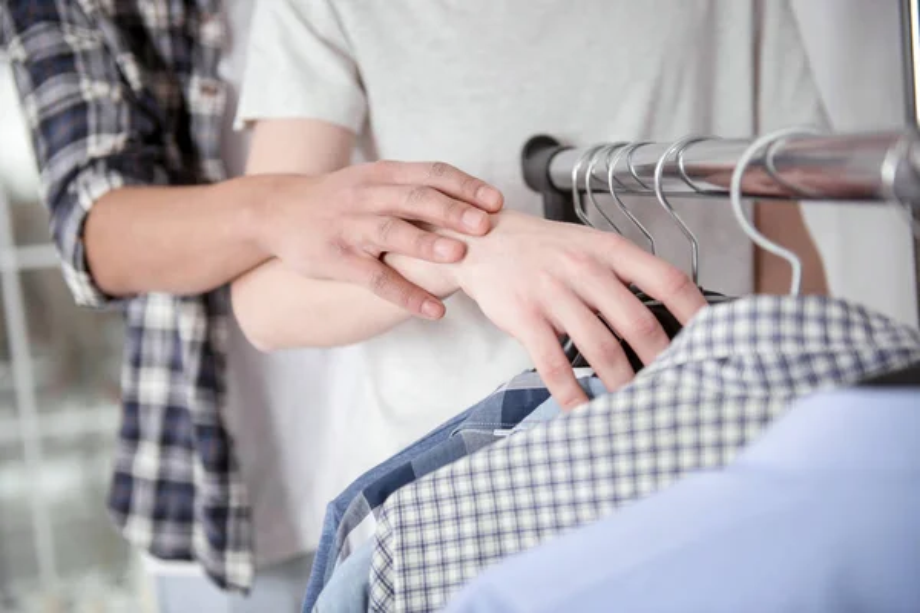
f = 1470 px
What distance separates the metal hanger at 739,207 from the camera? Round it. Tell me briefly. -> Maybe 88 centimetres.
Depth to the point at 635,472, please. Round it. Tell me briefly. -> Maybe 87 centimetres.
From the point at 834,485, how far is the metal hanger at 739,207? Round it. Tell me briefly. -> approx 20 centimetres
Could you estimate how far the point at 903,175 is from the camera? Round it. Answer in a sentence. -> That's 79 centimetres.
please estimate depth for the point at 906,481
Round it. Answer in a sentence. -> That's 76 centimetres.
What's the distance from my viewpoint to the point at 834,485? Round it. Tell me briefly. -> Close to 76 centimetres.
